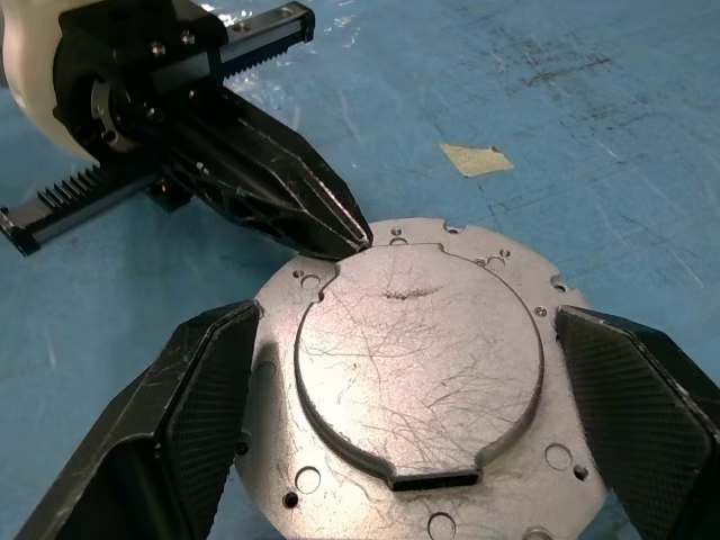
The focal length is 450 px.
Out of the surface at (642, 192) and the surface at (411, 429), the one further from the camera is the surface at (642, 192).
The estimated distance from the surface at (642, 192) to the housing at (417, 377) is 0.155m.
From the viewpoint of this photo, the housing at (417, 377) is 0.090m away.
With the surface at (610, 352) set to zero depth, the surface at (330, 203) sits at 0.039m.
